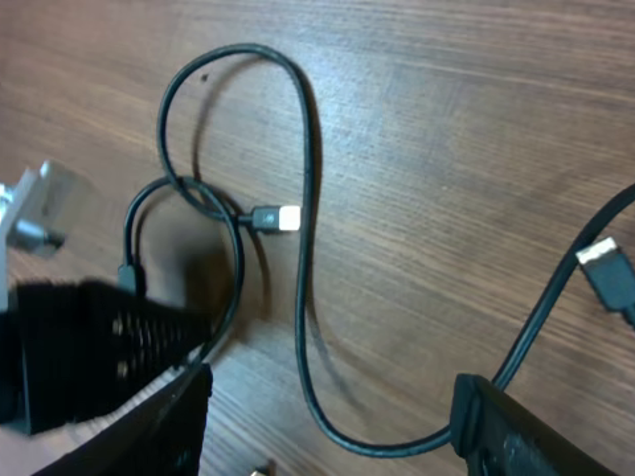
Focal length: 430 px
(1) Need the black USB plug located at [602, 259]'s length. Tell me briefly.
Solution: close to 2.6 cm
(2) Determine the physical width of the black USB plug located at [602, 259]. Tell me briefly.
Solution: Close to 1.5 cm.
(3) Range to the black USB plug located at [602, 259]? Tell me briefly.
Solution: The camera is 15.5 cm from the black USB plug located at [602, 259].
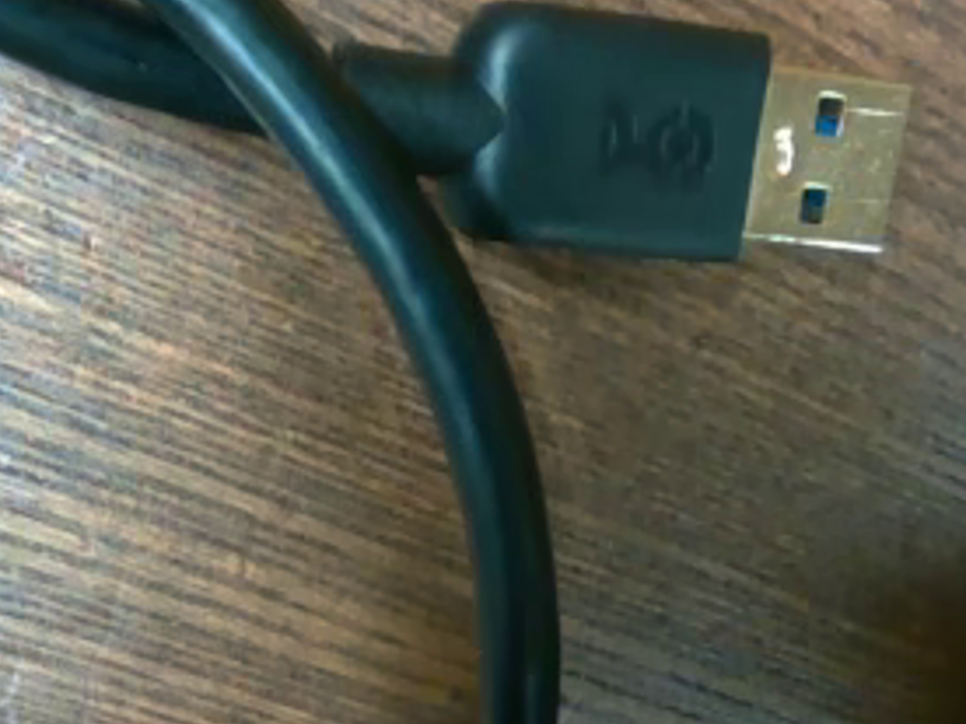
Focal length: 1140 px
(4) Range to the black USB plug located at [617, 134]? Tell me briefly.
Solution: The camera is 7.6 cm from the black USB plug located at [617, 134].
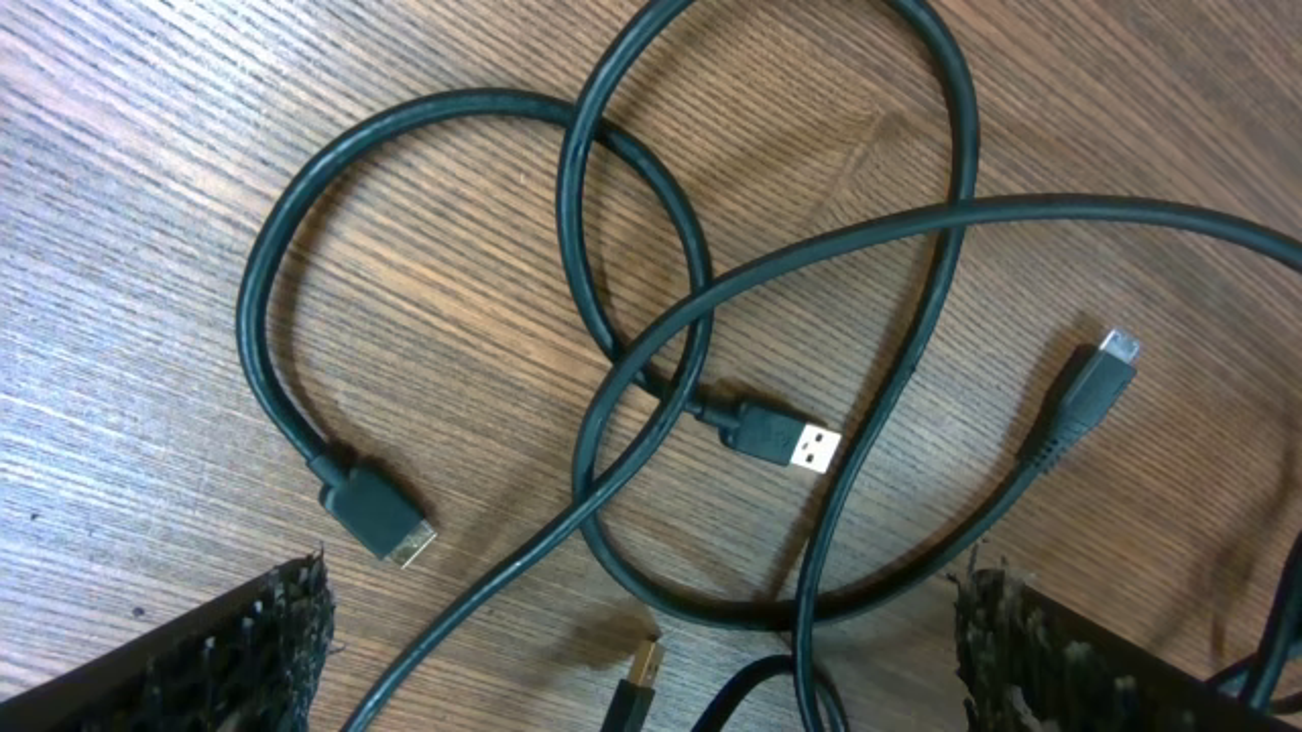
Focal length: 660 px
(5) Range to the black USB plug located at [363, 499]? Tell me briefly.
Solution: The camera is 15.4 cm from the black USB plug located at [363, 499].
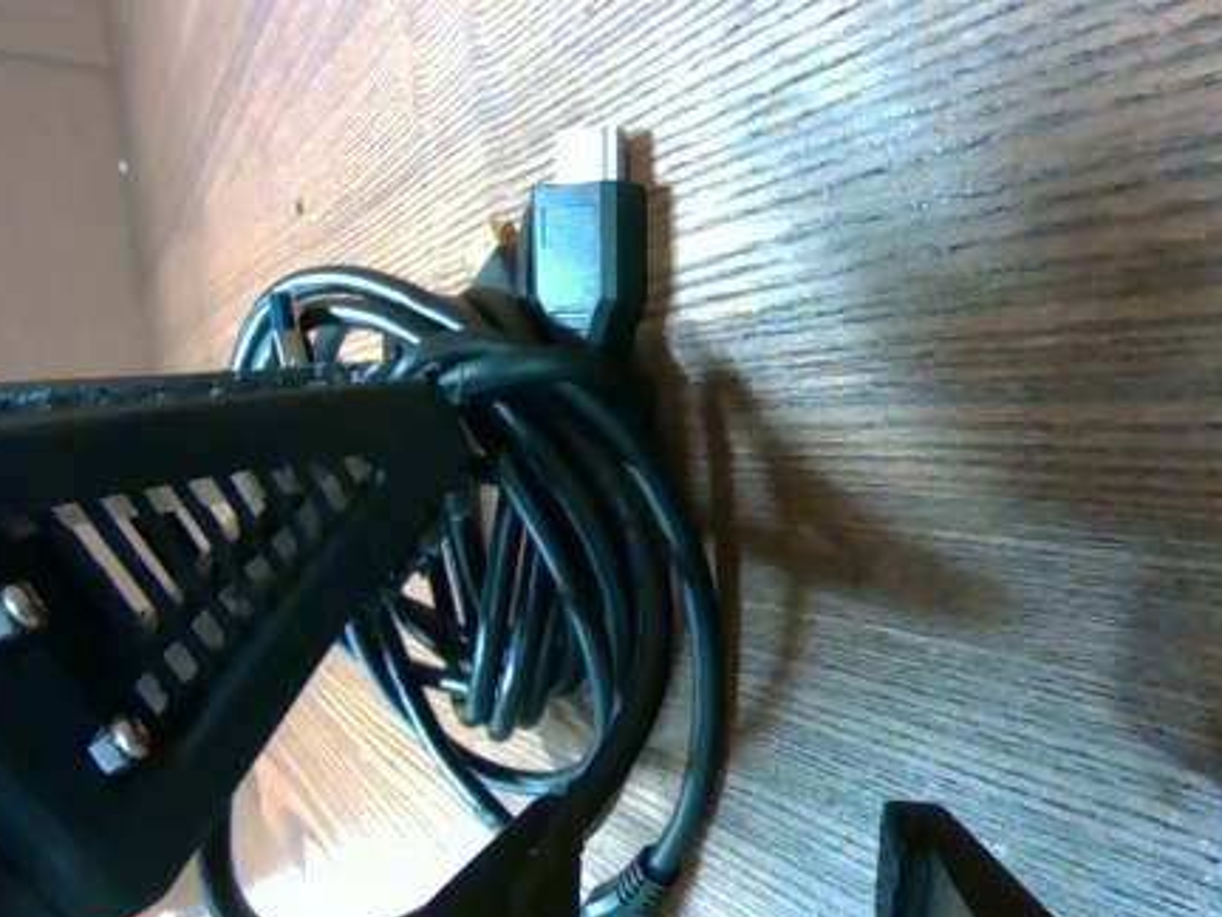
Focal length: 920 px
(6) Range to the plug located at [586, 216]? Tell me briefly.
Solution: The camera is 15.8 cm from the plug located at [586, 216].
